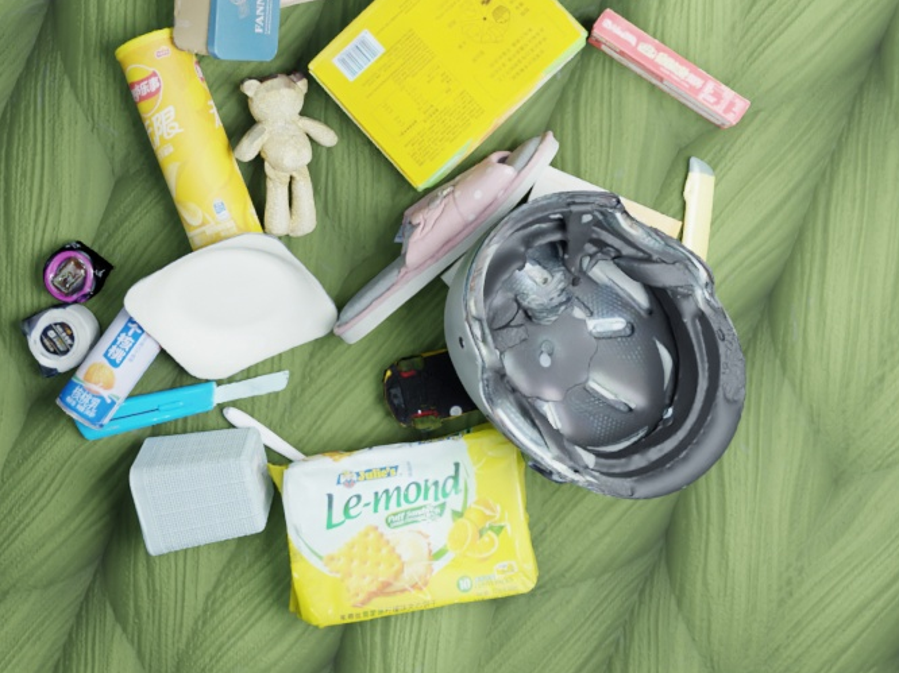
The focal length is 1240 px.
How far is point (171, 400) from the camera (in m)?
1.199
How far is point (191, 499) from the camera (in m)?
1.124
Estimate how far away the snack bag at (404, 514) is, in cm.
115.6
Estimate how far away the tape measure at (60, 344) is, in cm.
120.7
